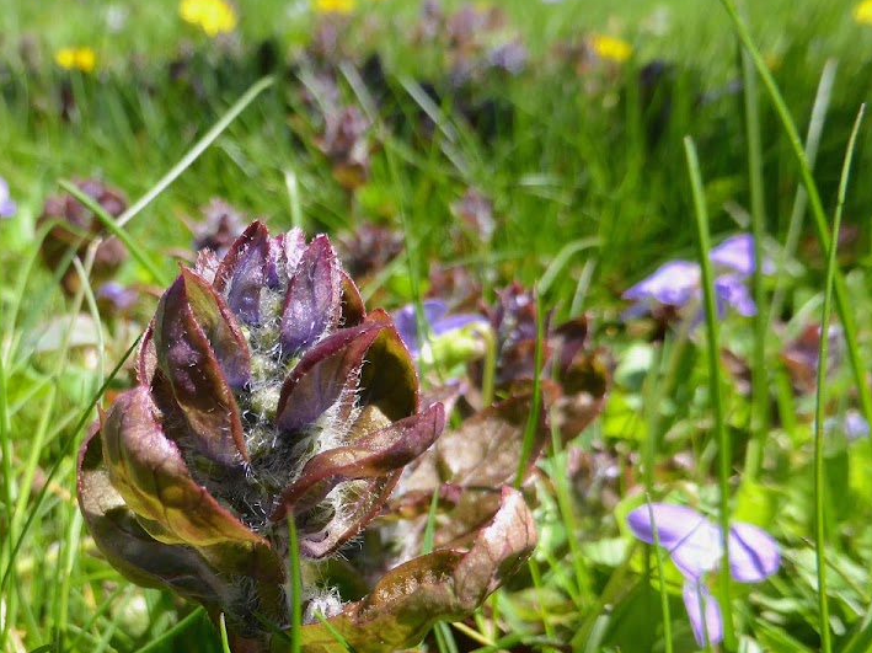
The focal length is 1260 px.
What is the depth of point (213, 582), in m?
0.099
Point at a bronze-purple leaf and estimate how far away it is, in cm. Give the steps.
Location: (431, 585)
Edge pixels: (319, 651), (534, 526)
Apparent size = sqrt((534 - 319)^2 + (651 - 526)^2) = 249 px
Physical size ≈ 1.9 cm
Depth = focal length * physical size / apparent size = 1260 * 1.9 / 249 = 9.6 cm
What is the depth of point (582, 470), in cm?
15.5
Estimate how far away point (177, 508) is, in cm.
8.9
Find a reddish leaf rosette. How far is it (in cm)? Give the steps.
Location: (277, 458)
Edge pixels: (175, 280), (392, 648)
Apparent size = sqrt((392 - 175)^2 + (648 - 280)^2) = 427 px
Physical size ≈ 3.3 cm
Depth = focal length * physical size / apparent size = 1260 * 3.3 / 427 = 9.7 cm
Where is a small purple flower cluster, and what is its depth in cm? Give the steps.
Location: (690, 279)
Edge pixels: (626, 300), (771, 261)
Apparent size = sqrt((771 - 626)^2 + (300 - 261)^2) = 150 px
Physical size ≈ 2.2 cm
Depth = focal length * physical size / apparent size = 1260 * 2.2 / 150 = 18.5 cm
